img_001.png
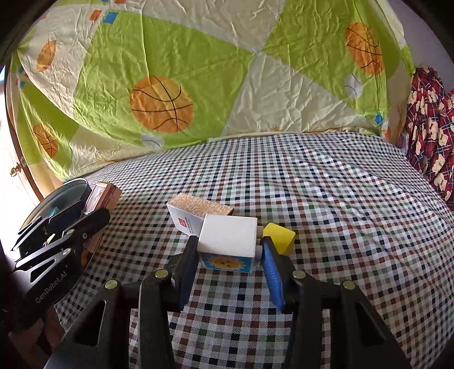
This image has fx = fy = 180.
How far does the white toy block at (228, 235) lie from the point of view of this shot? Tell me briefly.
Estimated at 11.2 cm.
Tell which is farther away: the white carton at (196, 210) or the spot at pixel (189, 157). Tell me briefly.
Farther: the spot at pixel (189, 157)
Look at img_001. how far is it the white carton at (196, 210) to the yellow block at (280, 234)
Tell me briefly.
Looks like 8.5 cm.
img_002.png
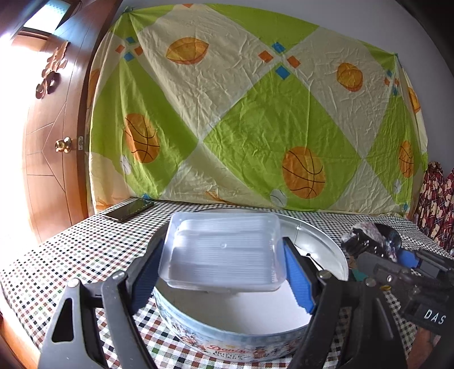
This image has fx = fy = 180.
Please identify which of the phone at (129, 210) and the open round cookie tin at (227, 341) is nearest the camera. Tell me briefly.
Looks like the open round cookie tin.
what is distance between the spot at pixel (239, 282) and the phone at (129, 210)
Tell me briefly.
Best guess: 44.4 cm.
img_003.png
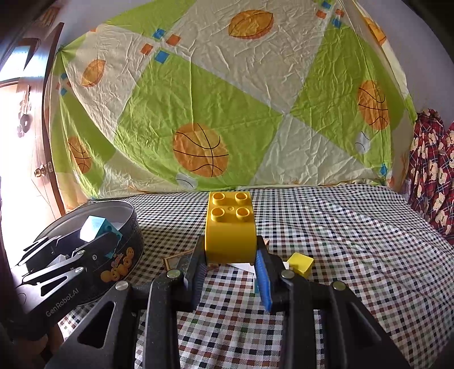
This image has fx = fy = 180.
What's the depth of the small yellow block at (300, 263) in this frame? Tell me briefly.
Roughly 19.0 cm from the viewpoint.
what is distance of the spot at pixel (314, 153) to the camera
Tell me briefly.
Somewhere near 43.3 cm.
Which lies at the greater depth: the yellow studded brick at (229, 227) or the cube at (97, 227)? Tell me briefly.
That's the cube.
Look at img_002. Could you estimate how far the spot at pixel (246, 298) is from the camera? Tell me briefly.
Its depth is about 19.1 cm.
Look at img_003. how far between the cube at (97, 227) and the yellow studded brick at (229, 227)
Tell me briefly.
About 13.5 cm, straight-line.
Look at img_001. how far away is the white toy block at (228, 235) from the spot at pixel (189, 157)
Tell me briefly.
I'd say 30.1 cm.
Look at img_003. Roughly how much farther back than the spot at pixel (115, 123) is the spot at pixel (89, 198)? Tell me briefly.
It's 12.7 cm deeper.
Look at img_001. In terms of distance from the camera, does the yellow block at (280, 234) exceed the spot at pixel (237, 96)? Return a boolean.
False
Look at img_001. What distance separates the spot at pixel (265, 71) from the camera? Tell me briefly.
About 30.5 cm.
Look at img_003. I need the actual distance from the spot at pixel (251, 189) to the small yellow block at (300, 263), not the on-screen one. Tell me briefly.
33.5 cm or so.
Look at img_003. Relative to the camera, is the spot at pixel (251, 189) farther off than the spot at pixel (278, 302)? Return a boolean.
True
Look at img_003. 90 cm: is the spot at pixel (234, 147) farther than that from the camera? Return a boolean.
False
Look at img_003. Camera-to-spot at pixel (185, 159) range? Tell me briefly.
Roughly 47.6 cm from the viewpoint.
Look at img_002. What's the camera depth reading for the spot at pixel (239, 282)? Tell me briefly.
Roughly 8.8 cm.
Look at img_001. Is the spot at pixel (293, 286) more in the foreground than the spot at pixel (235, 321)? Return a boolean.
True
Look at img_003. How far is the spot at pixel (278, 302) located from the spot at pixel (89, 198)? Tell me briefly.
Just about 79.5 cm.
